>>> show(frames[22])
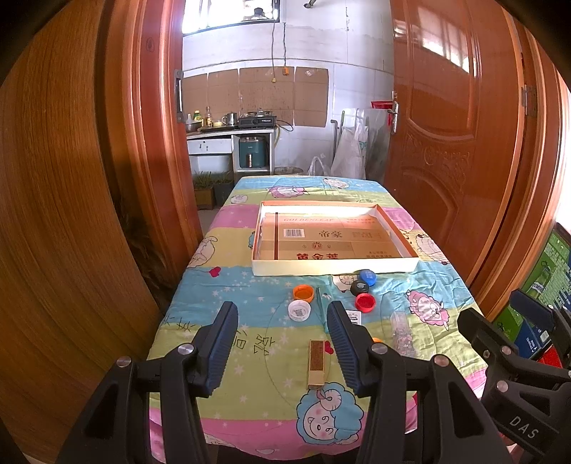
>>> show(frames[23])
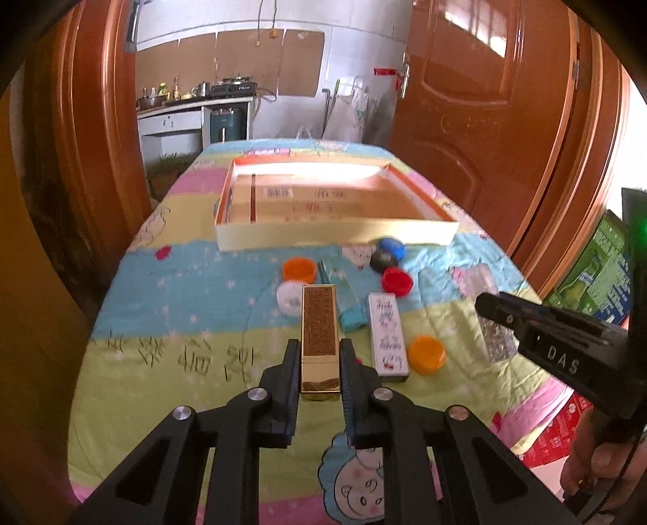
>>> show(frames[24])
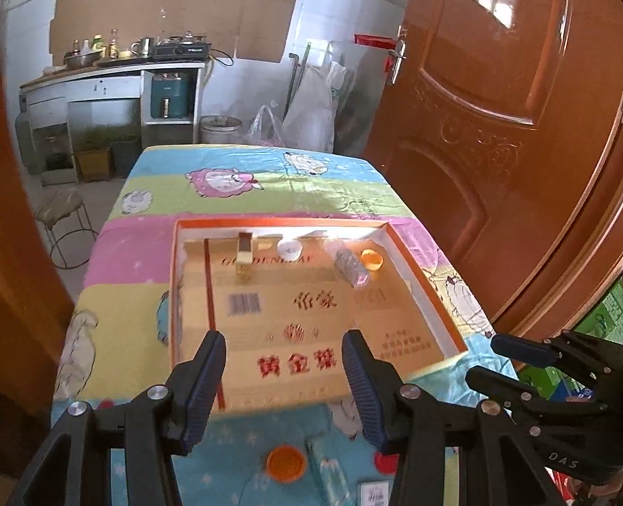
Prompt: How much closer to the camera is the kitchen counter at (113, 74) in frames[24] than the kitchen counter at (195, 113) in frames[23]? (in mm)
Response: 186 mm.

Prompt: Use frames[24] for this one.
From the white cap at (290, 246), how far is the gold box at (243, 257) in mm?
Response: Approximately 68 mm.

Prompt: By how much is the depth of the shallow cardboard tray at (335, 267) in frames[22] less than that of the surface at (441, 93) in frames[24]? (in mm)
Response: 354 mm.

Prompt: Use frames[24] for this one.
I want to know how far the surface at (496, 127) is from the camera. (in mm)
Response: Approximately 551 mm.

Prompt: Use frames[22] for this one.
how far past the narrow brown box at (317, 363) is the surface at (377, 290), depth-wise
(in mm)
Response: Approximately 106 mm.

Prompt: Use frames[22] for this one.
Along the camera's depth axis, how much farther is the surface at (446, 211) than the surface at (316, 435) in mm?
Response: Approximately 496 mm.

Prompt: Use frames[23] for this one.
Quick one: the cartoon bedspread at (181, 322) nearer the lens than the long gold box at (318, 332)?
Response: Nope.

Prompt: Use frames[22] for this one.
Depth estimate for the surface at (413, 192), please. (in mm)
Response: Approximately 893 mm.

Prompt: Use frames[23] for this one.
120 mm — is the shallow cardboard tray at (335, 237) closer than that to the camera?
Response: Nope.

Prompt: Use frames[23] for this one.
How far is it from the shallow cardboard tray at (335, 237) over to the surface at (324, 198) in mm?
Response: Approximately 102 mm.

